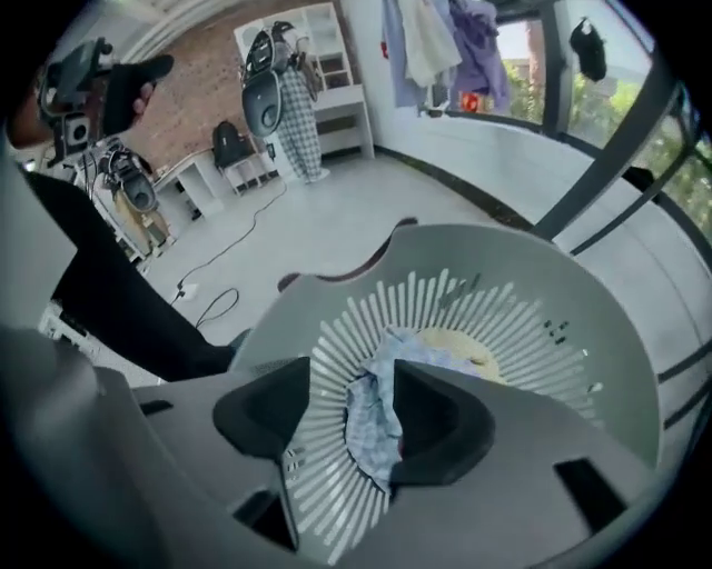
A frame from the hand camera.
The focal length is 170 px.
From the viewpoint of this photo, the spot at pixel (364, 167) is 1.35 m away.
As the crow flies, the spot at pixel (364, 167) to the spot at pixel (227, 200) is 1.87 m.
The camera sees the spot at pixel (344, 127) at a depth of 1.64 m.
The spot at pixel (403, 136) and the spot at pixel (425, 422) are 1.62 m apart.
Looking through the camera, the spot at pixel (227, 200) is about 1.85 m away.
The spot at pixel (482, 368) appears at a camera distance of 0.22 m.
The spot at pixel (343, 159) lies at roughly 1.75 m from the camera.
